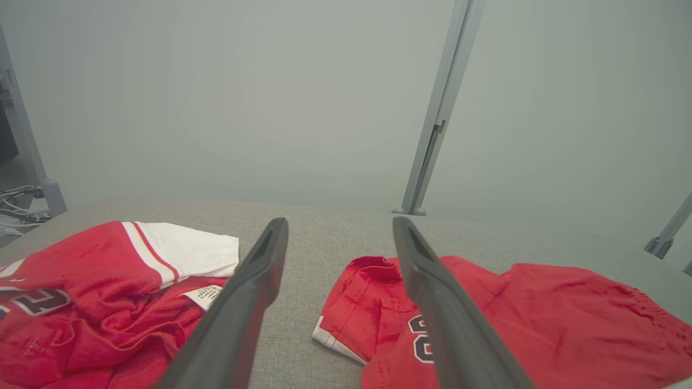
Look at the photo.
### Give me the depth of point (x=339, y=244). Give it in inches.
Maybe 13.8 in.

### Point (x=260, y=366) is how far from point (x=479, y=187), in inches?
Roughly 30.2 in in a straight line.

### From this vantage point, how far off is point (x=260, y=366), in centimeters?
Around 19.4 cm.

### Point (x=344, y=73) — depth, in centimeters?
61.1 cm from the camera.

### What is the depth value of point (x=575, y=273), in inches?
It's 10.2 in away.

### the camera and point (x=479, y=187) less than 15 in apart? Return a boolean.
false

